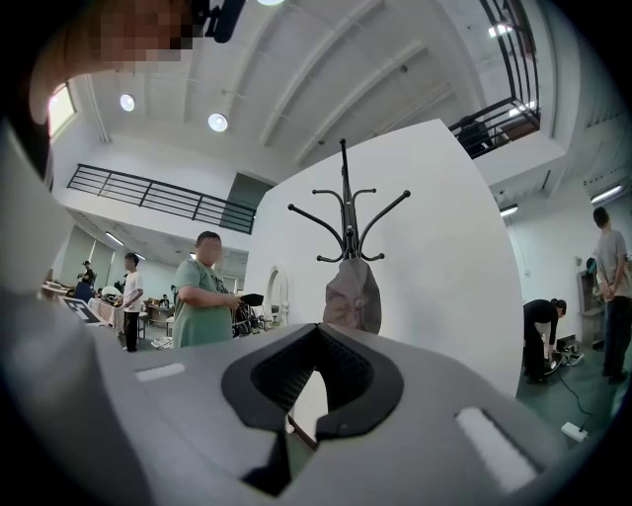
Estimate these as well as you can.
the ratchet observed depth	not in the image
viewer distance to the surface at <264, 244>	251 cm
depth of the surface at <420, 305>	47 cm
direct distance the stand @ <349, 212>–the surface at <415, 135>	67 cm
